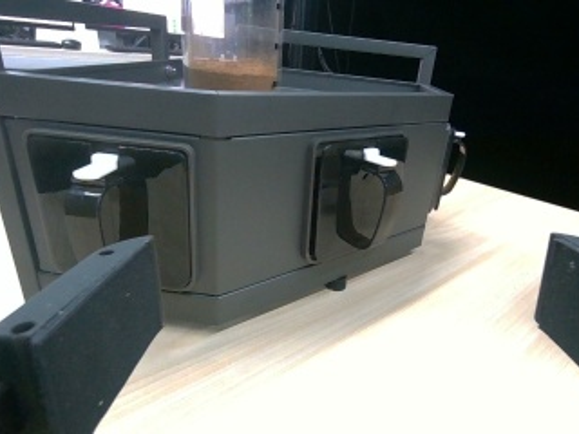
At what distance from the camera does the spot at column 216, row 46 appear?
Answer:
0.214 m
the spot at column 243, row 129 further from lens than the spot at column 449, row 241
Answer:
no
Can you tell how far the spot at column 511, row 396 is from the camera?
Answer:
0.195 m
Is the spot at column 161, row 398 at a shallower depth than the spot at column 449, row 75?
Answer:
yes
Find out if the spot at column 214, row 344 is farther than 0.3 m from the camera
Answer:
no
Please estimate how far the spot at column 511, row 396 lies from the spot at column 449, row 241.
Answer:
0.201 m
